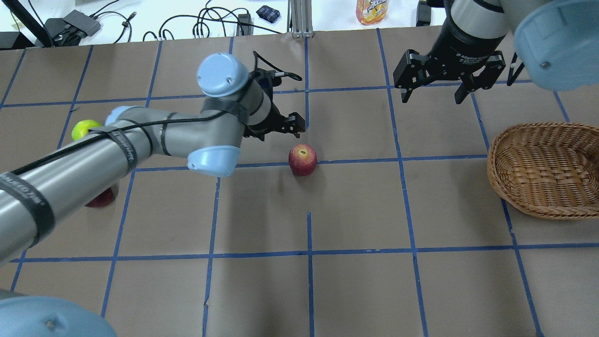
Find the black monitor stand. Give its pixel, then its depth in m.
(8, 40), 1.176 m
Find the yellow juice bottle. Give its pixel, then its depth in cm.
(368, 12), 113.6 cm
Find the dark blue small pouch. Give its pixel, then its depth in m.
(269, 14), 1.203 m
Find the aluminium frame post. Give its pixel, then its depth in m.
(299, 22), 1.008 m
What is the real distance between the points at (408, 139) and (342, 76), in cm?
27.7
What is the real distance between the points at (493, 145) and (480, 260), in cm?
28.1
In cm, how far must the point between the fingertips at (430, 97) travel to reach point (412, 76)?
6.5
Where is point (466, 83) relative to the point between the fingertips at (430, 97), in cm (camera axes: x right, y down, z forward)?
2.9, -0.7, -6.5
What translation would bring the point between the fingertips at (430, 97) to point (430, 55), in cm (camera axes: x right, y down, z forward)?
-4.0, -3.8, -9.9
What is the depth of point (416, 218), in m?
0.805
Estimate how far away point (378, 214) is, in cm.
81.5
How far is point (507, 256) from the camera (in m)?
0.758
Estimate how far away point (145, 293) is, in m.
0.767
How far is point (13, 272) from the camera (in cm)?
80.3
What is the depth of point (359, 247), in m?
0.786
